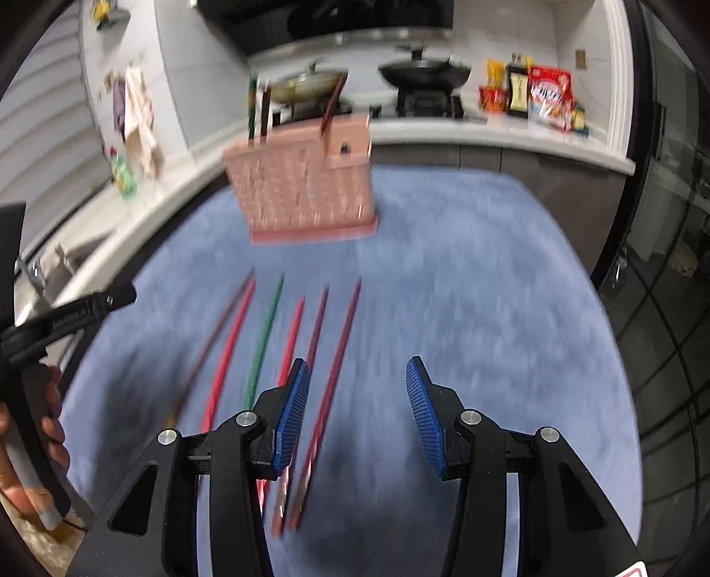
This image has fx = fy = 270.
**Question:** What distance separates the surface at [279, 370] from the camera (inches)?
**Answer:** Roughly 8.9 inches

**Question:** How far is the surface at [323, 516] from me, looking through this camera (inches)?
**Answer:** Roughly 5.6 inches

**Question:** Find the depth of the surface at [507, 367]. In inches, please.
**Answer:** Roughly 7.9 inches

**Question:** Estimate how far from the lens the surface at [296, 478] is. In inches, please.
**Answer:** Roughly 6.3 inches

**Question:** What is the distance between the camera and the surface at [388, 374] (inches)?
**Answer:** Roughly 8.4 inches

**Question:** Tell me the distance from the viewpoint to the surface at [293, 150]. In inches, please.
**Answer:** Roughly 10.7 inches

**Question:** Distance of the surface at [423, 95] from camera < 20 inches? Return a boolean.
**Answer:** False

